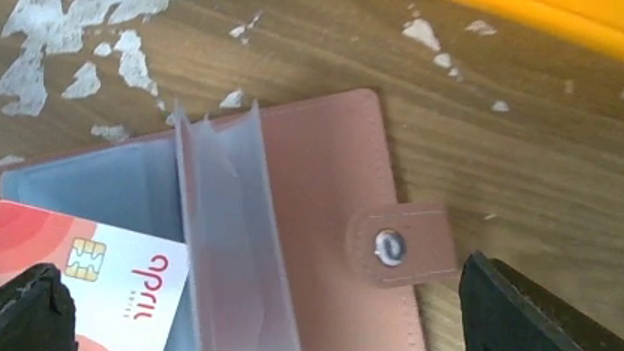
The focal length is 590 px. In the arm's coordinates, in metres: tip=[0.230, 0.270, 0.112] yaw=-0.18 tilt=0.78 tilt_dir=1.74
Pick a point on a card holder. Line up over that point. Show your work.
Card holder: pixel (297, 341)
Going straight down, the gripper lands at: (364, 275)
Error right in the picture ≈ -0.022 m
Error up in the picture ≈ -0.020 m
Picture right, in the arm's axes = (cos(yaw), sin(yaw)) = (cos(-0.18), sin(-0.18)) = (0.984, -0.179)
Picture up, in the arm's axes = (-sin(yaw), cos(yaw)) = (0.179, 0.984)
Move = error right × picture right + error up × picture up = -0.022 × (0.984, -0.179) + (-0.020) × (0.179, 0.984) = (-0.025, -0.016) m
New position = tip + move = (0.230, 0.270) + (-0.025, -0.016) = (0.205, 0.254) m
Length of the move = √((-0.025)² + (-0.016)²) = 0.030 m
Lined up to begin with (within 0.02 m)? 0.030 ≥ 0.02, so no
